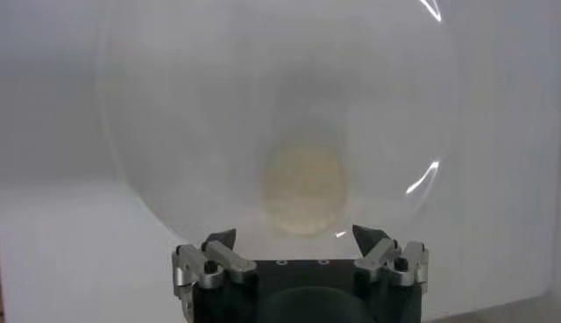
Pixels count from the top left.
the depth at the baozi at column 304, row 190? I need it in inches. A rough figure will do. about 11in
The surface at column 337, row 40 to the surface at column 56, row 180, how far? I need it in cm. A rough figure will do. about 27cm
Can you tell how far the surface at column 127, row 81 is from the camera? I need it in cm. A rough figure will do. about 23cm
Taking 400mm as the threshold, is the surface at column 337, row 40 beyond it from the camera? no
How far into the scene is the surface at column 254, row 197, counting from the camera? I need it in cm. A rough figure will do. about 26cm
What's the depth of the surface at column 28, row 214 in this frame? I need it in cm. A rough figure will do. about 22cm
